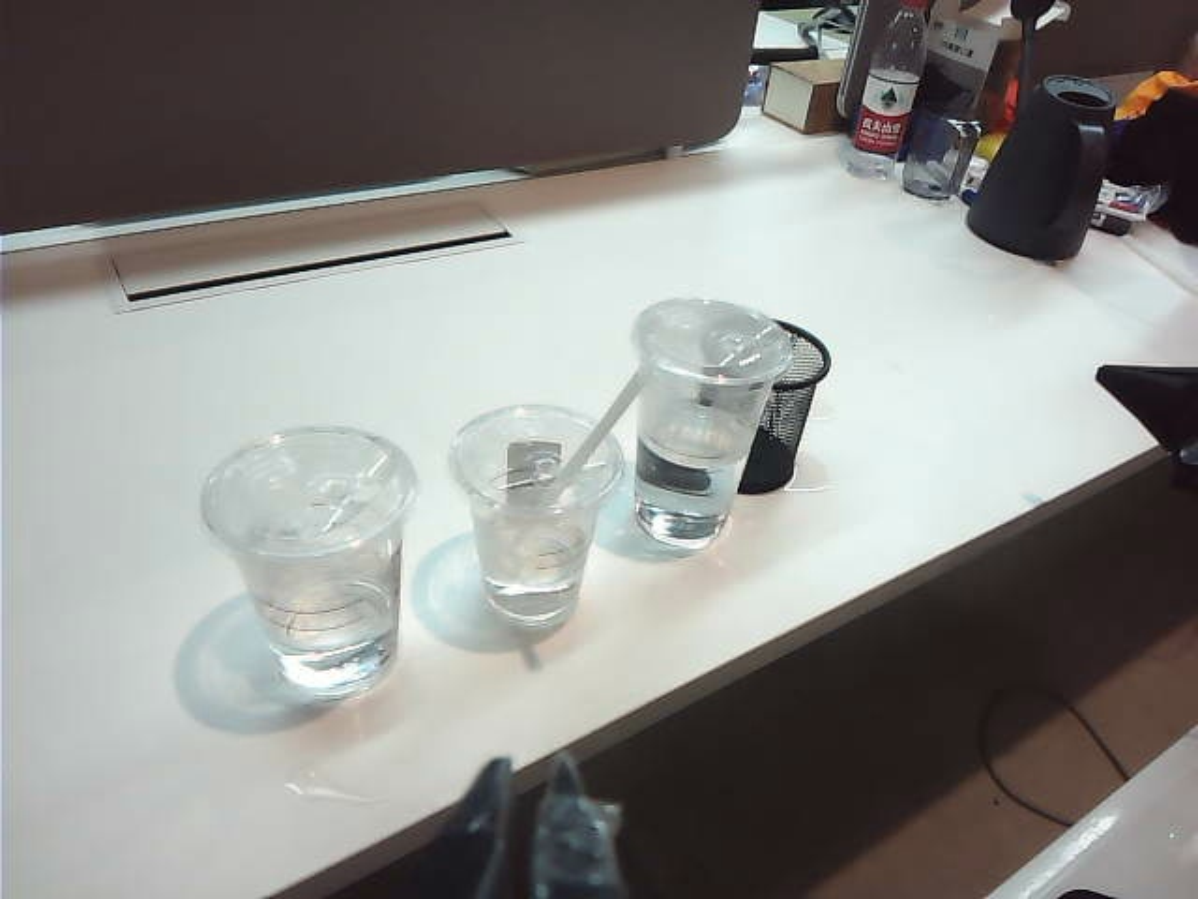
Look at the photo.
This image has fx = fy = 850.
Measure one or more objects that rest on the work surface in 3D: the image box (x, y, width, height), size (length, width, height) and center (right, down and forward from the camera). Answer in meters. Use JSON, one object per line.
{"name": "clear plastic cup", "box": [202, 427, 214, 272], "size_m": [0.088, 0.078, 0.127], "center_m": [-0.141, 0.067, 0.444]}
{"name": "clear plastic cup", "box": [449, 405, 174, 222], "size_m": [0.089, 0.061, 0.119], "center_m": [-0.038, 0.046, 0.491]}

